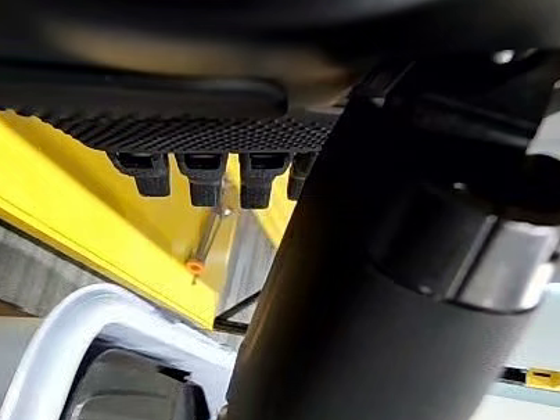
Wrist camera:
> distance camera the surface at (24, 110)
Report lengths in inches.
About 2.3 in
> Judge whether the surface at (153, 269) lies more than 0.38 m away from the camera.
Yes
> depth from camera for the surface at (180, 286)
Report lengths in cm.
About 84.9 cm
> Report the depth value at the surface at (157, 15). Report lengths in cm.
About 4.5 cm
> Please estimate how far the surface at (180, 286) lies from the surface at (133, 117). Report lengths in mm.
About 822 mm
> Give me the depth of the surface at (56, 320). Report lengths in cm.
About 22.9 cm
